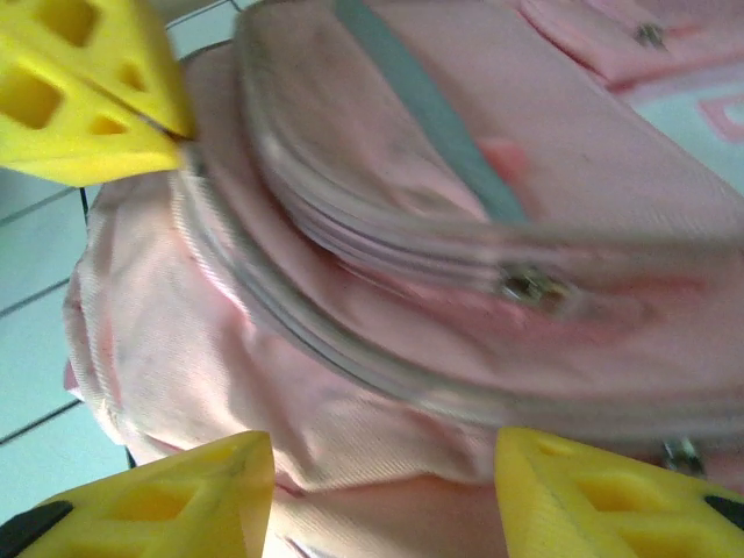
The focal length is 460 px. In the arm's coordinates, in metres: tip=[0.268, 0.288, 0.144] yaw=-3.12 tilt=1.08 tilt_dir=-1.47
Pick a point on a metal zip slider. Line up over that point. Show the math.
Metal zip slider: at (682, 458)
Spot straight below the gripper: (385, 459)
Offset right in the picture ~ 0.066 m
Offset up in the picture ~ 0.001 m
Picture right, in the arm's axes = (cos(yaw), sin(yaw)) = (cos(-3.12), sin(-3.12)) = (-1.000, -0.022)
Picture up, in the arm's axes = (-sin(yaw), cos(yaw)) = (0.022, -1.000)
Move = offset right * picture right + offset up * picture up = 0.066 * (-1.000, -0.022) + 0.001 * (0.022, -1.000) = (-0.066, -0.002) m
Target = tip + move = (0.268, 0.288) + (-0.066, -0.002) = (0.202, 0.286) m
Length of the move = sqrt((-0.066)**2 + (-0.002)**2) = 0.066 m
Lined up already (within 0.02 m)? 0.066 >= 0.02, so no
